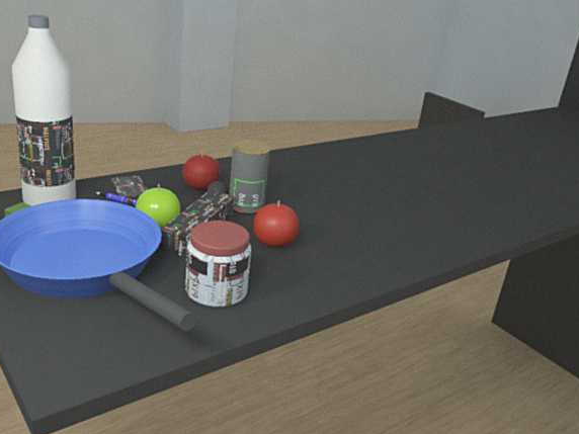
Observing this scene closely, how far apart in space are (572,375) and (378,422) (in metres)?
0.833

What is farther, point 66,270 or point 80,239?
point 80,239

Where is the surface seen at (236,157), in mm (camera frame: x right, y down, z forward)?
(-93, -104, 1074)

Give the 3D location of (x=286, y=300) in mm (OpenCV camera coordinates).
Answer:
(-4, 120, 882)

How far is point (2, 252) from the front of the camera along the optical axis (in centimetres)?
87.5

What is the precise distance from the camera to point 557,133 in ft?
5.988

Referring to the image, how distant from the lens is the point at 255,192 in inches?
43.16

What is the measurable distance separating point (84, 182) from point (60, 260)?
0.292 meters

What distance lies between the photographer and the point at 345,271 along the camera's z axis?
0.974 m

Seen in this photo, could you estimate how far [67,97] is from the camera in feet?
3.273

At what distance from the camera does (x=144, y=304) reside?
75.7 centimetres

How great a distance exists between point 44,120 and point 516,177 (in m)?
1.036

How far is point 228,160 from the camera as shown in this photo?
1341 mm

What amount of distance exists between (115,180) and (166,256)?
0.299m

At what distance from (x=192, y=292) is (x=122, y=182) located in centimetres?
41.6

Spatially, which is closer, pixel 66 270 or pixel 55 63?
pixel 66 270

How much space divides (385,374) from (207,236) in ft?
4.979

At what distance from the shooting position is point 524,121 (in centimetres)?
189.7

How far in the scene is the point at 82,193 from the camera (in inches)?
43.95

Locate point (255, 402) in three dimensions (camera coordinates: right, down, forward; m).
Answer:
(-0.109, 0.595, 1.987)

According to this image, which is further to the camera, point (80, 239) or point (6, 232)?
point (80, 239)
